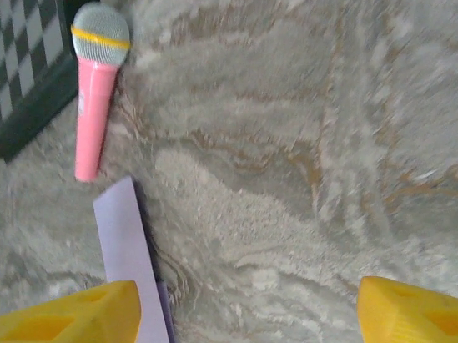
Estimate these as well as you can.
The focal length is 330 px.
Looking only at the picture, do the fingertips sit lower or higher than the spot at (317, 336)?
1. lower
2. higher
2.
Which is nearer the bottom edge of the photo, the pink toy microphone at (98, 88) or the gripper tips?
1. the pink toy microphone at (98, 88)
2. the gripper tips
2.
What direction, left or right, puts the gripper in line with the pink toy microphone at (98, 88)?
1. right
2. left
2.
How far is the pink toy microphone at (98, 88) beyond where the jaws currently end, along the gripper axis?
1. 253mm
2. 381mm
1.
